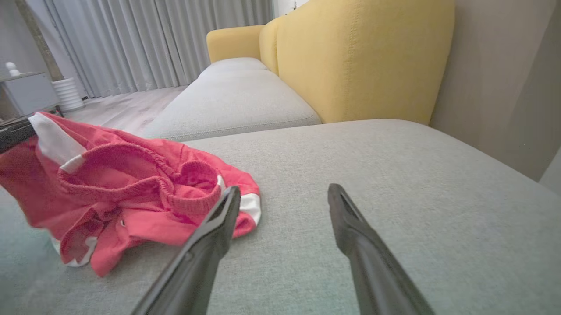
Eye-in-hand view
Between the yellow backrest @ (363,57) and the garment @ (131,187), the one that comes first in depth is the garment.
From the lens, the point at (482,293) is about 0.162 m away.
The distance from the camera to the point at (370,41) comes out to 0.506 m.
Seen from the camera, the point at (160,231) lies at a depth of 0.184 m.
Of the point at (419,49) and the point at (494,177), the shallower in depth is the point at (494,177).
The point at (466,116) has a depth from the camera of 0.561 m.
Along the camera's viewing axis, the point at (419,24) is 0.497 m out.
